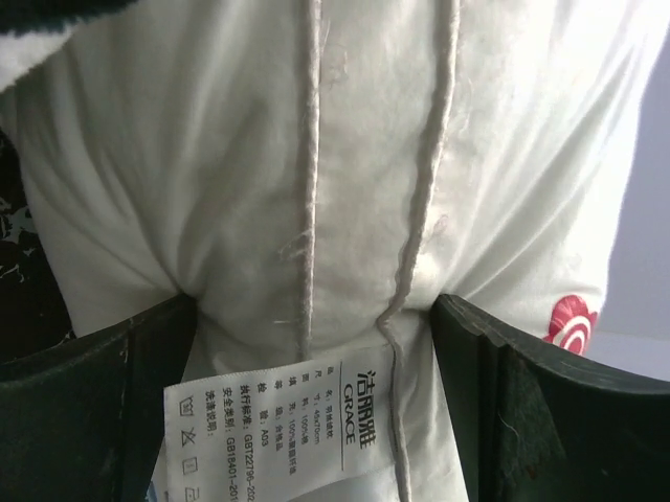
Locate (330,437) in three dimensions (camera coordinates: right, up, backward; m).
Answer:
(-0.002, -0.060, -0.135)

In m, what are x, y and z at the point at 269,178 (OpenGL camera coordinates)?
(-0.019, 0.022, -0.116)

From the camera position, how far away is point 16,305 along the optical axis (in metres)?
0.219

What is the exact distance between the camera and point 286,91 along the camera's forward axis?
10.8 centimetres

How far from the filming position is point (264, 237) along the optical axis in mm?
123

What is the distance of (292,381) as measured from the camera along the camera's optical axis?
12.2 cm

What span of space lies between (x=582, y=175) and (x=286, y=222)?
11.3 centimetres

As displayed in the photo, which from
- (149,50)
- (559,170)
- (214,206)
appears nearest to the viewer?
(149,50)

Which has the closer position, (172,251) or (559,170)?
(172,251)

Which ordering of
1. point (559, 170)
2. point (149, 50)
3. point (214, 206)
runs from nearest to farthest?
point (149, 50)
point (214, 206)
point (559, 170)

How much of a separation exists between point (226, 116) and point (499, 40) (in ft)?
0.273

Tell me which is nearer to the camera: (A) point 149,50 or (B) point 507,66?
(A) point 149,50

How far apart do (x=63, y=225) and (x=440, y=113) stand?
0.405 ft

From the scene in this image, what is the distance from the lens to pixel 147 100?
0.105 metres

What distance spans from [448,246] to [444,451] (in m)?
0.078

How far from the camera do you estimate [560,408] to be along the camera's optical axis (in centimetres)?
7.3

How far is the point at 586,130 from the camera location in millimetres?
152

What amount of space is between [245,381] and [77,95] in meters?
0.092

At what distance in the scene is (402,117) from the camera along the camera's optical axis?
118 mm

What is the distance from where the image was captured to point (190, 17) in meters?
0.099

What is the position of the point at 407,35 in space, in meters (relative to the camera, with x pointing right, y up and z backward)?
(0.019, 0.060, -0.111)

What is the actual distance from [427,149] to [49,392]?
0.110m

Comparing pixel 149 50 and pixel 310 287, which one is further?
pixel 310 287
